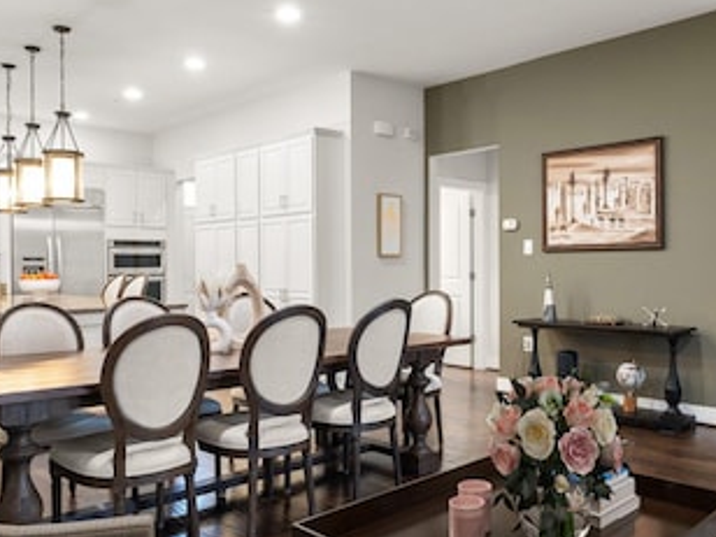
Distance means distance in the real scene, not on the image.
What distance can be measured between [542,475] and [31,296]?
5.71m

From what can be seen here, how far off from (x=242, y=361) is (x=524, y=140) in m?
3.90

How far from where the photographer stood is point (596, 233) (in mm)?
5510

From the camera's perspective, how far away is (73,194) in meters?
4.42

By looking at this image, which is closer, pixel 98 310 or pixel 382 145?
pixel 98 310

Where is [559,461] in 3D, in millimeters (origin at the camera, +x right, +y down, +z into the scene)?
(492, 472, 1703)

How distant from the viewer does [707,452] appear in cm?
425

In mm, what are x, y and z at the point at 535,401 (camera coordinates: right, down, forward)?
(455, 339, 1782)

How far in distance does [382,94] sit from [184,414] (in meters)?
4.35

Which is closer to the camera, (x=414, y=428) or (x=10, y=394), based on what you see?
(x=10, y=394)

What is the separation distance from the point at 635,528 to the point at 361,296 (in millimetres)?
4350

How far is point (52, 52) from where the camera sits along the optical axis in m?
5.55

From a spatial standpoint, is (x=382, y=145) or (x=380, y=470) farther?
(x=382, y=145)

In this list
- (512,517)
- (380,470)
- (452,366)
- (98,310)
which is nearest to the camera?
(512,517)

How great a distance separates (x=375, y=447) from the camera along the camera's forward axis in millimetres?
4153

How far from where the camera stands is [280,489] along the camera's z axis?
361cm

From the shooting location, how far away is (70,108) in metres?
7.44

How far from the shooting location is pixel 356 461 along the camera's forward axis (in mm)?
3382

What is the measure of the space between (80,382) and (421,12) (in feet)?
11.1

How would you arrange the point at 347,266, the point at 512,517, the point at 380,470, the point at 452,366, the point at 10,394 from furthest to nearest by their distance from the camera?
the point at 452,366
the point at 347,266
the point at 380,470
the point at 10,394
the point at 512,517

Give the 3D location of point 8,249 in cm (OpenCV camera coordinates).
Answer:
(-380, -20, 750)

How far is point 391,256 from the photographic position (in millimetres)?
6446

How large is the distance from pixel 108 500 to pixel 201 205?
14.0 feet
